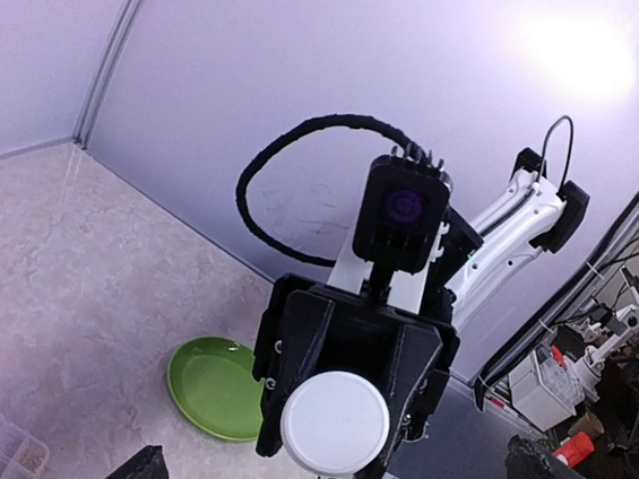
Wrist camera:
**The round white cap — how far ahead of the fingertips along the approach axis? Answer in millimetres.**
12mm.

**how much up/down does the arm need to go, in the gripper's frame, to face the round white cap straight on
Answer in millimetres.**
Up 8mm.

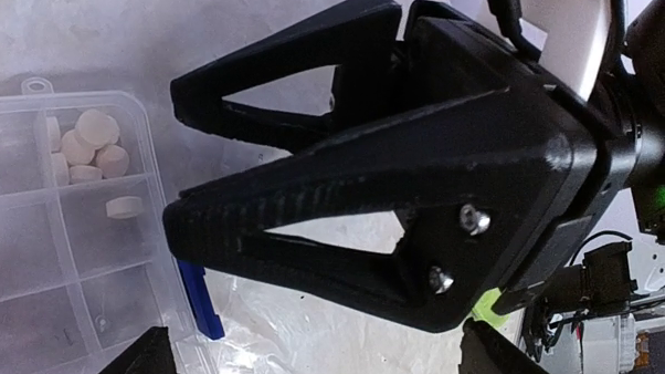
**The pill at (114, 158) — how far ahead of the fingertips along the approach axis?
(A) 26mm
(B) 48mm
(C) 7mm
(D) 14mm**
B

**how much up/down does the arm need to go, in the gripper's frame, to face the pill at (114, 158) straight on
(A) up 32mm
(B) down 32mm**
A

